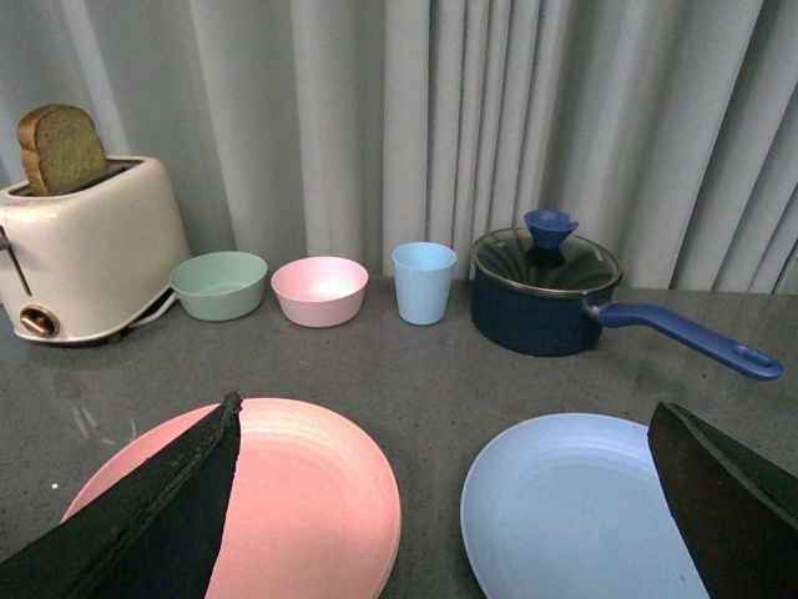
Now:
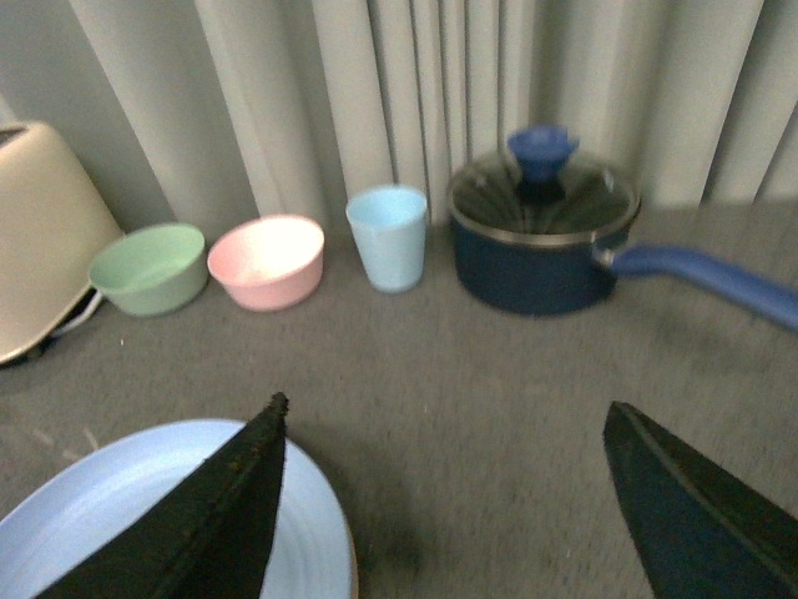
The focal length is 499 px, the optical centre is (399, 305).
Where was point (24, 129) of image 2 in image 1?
[141, 161]
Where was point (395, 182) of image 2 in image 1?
[428, 241]
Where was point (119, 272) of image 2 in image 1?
[194, 281]
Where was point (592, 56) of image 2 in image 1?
[590, 166]
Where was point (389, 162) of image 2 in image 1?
[424, 226]
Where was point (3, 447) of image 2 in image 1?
[91, 405]
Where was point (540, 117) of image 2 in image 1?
[546, 208]
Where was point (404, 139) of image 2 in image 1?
[440, 208]
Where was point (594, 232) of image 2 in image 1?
[585, 291]
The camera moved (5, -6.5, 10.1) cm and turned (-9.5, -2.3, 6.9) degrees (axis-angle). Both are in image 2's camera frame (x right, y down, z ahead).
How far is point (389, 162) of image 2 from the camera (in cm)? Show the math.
In image 1: (424, 226)
Lens distortion: small
Without the rotation = (424, 226) rotated by (9.5, 2.3, -6.9) degrees = (430, 134)
Disparity in x = 430 − 389 = 41 px
Pixels from centre = 430 − 399 = 31 px
Depth = (focal length × move right − pixels from centre × move ahead) ÷ disparity = (499 × 5 − 31 × 10.1) ÷ 41 = (2495 − 313.1) ÷ 41 = 2181.9 ÷ 41 = 53.2 cm
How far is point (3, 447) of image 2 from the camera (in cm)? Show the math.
In image 1: (91, 405)
Lens distortion: small
Without the rotation = (91, 405) rotated by (9.5, 2.3, -6.9) degrees = (134, 353)
Disparity in x = 134 − 3 = 131 px
Pixels from centre = 134 − 399 = -265 px
Depth = (focal length × move right − pixels from centre × move ahead) ÷ disparity = (499 × 5 − (-265) × 10.1) ÷ 131 = (2495 − (-2676.5)) ÷ 131 = 5171.5 ÷ 131 = 39.5 cm
